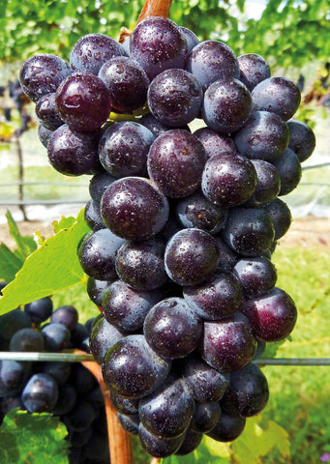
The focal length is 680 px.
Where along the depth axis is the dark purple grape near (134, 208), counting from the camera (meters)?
Roughly 0.253 m from the viewpoint.

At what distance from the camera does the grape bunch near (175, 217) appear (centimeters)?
I'd say 27.8 cm.

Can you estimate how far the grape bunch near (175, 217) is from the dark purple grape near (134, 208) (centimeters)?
About 3.0 cm, straight-line.

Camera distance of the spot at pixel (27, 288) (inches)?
12.0 in from the camera.

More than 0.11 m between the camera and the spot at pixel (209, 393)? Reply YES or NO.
YES.

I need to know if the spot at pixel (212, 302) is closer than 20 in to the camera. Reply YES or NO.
YES.

